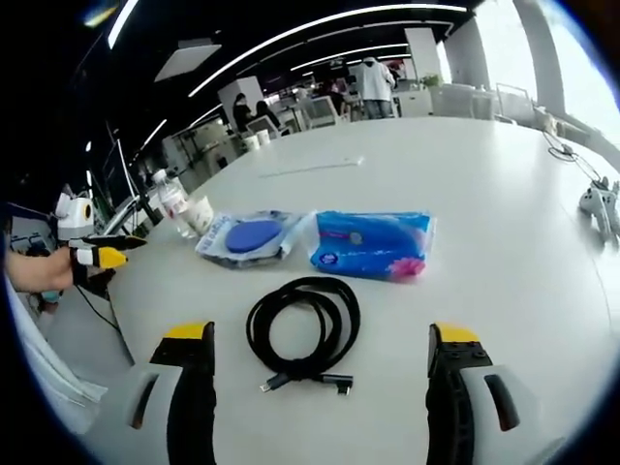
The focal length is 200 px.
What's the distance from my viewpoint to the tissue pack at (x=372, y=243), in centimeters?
Depth: 22.7 cm.
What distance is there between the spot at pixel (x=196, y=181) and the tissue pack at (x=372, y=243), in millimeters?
5312 mm
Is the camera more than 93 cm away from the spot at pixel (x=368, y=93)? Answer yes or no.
yes
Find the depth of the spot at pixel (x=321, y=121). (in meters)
The camera is 2.265 m from the spot at pixel (x=321, y=121).
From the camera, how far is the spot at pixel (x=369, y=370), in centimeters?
The spot at pixel (x=369, y=370) sits about 13.7 cm away.
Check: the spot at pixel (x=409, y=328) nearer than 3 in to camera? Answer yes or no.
no
